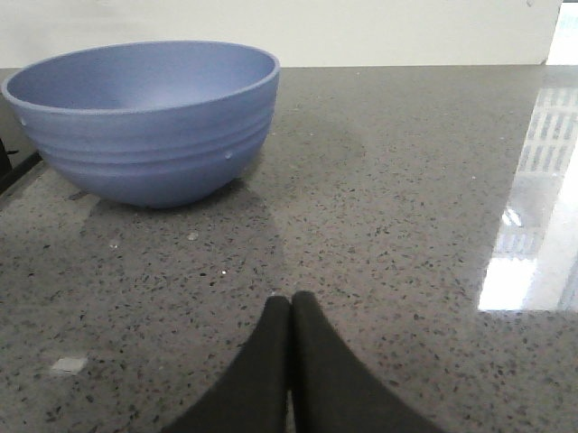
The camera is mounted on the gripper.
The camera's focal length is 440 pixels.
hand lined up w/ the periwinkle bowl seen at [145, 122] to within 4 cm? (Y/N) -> N
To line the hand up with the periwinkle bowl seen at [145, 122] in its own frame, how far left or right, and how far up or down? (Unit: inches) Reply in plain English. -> The in-plane displacement from the gripper axis to the periwinkle bowl seen at [145, 122] amounts to 2.5 in left and 1.5 in up.
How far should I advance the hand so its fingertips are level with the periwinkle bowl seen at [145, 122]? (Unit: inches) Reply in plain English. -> Counting only the direction the gripper points, the periwinkle bowl seen at [145, 122] is ahead of the jaw tips by 3.9 in.
